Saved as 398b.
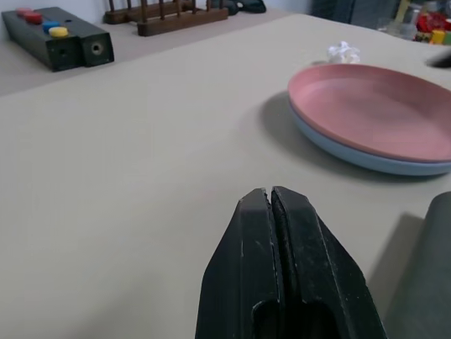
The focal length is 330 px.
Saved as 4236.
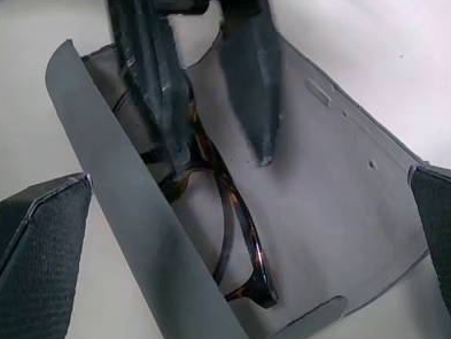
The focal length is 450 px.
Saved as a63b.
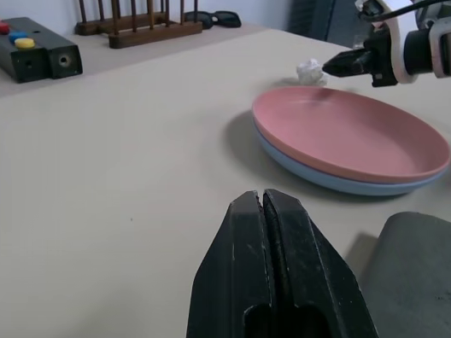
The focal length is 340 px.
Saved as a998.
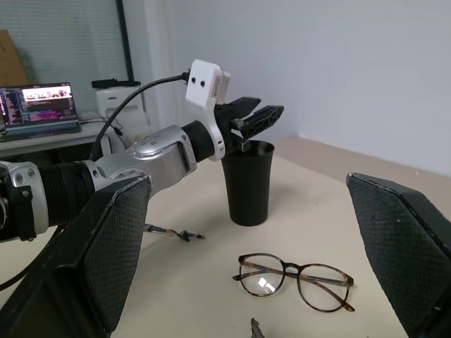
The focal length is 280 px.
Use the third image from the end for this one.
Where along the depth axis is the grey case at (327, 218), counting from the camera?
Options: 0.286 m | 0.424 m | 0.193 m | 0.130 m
0.193 m
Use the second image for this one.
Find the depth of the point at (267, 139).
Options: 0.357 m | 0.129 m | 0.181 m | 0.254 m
0.181 m
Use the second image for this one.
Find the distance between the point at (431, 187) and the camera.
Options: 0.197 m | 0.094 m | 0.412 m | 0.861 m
0.094 m
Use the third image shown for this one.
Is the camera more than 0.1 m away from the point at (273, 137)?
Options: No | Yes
Yes
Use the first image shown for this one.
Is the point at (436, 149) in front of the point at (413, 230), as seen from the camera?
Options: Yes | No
No
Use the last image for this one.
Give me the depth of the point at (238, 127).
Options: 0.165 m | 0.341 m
0.341 m
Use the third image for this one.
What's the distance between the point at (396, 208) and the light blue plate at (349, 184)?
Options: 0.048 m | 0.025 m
0.048 m
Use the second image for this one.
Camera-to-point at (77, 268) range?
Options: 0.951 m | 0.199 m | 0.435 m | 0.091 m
0.091 m
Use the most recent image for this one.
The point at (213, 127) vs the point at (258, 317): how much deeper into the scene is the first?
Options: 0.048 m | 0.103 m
0.048 m
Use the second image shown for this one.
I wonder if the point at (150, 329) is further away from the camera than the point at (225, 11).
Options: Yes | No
No
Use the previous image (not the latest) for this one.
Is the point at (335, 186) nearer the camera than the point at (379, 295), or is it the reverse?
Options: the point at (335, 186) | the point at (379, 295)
the point at (379, 295)
